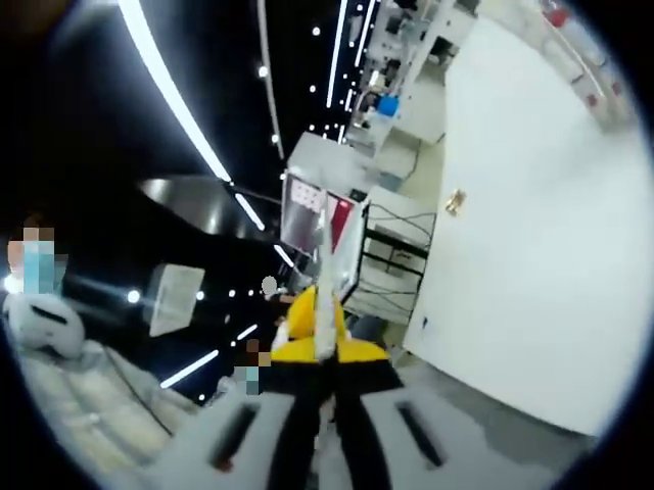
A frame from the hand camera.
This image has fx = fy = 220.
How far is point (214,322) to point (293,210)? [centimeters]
Estimated: 422.8 centimeters.
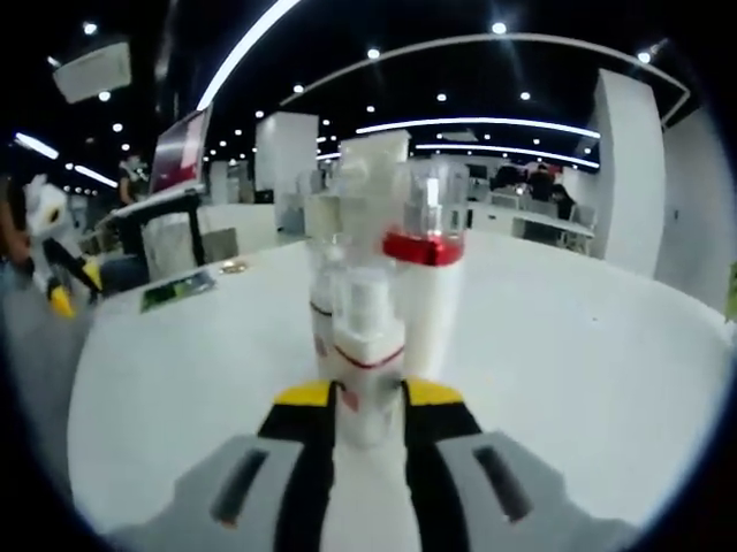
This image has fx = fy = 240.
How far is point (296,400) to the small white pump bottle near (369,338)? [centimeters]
Estimated: 4.0 centimeters.
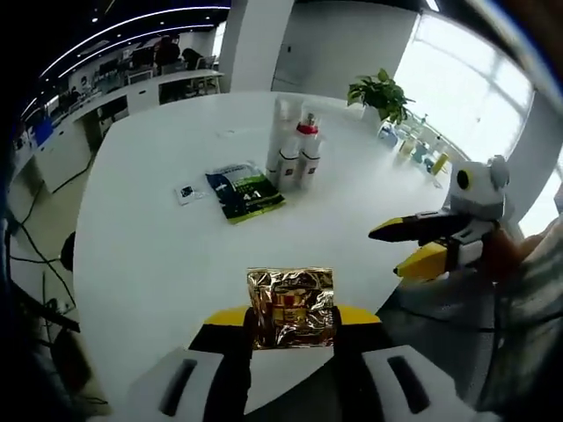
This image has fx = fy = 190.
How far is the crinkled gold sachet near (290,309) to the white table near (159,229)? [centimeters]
Estimated: 26.7 centimeters.
